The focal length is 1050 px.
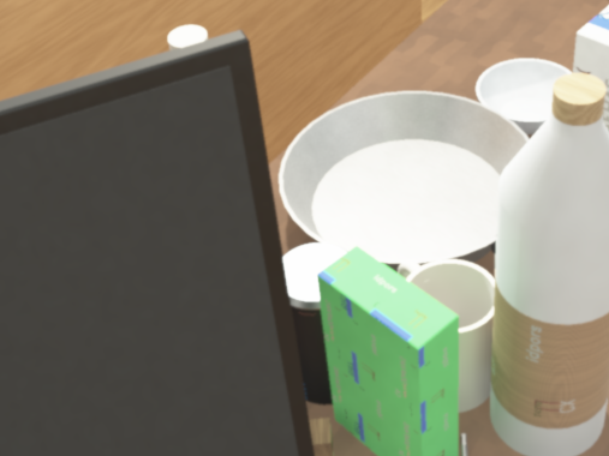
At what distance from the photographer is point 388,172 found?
1.02 meters

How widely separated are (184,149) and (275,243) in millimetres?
72

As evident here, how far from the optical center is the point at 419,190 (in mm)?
995

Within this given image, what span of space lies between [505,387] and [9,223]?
1.468ft

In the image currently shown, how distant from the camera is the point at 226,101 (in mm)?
397

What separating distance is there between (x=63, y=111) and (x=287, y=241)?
0.60 m

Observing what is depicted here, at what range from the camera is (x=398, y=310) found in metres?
0.67

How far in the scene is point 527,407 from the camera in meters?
0.74

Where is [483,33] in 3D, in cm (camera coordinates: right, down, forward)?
(20.5, -22.4, 118.3)

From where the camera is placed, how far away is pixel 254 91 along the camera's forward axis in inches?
15.73

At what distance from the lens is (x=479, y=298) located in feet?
2.65

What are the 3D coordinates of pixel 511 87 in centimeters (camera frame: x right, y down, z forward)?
(21.7, -14.8, 108.4)

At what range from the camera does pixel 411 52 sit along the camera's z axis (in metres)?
1.17

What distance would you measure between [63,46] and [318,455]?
63.5cm

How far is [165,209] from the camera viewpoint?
418 millimetres

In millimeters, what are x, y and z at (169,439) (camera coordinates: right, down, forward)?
(-64, 102, 510)
